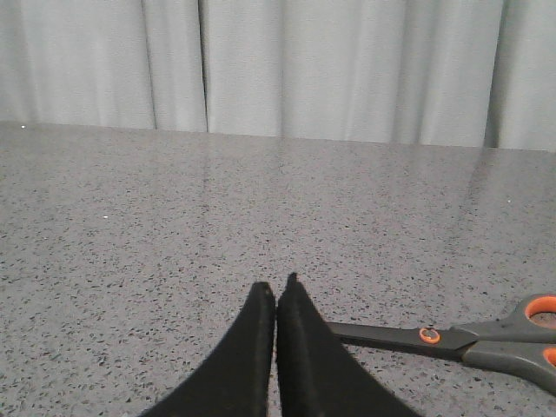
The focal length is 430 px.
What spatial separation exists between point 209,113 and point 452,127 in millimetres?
334

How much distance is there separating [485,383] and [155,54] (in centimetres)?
50.3

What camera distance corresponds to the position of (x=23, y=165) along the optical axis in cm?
44.8

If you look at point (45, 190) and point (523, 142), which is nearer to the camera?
point (45, 190)

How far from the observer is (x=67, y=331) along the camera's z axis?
22.9 cm

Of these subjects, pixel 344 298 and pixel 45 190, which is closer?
pixel 344 298

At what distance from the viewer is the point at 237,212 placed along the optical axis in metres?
0.374

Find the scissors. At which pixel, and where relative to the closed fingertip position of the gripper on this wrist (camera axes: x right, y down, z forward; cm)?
[452,341], offset (9.2, 4.7, 11.2)

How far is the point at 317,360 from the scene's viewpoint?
7.7cm

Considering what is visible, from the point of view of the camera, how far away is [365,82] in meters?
0.561

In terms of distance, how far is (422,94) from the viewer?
59.0 centimetres

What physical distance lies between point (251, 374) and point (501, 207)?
41.0 centimetres

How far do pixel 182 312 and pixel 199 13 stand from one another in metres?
0.404

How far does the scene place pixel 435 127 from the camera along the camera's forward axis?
0.596 m

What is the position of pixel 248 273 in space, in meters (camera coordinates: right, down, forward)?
(-0.021, 0.055, 0.288)

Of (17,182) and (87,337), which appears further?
(17,182)

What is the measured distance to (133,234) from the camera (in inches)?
12.89

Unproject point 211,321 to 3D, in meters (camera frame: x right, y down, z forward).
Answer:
(-0.038, 0.073, 0.243)
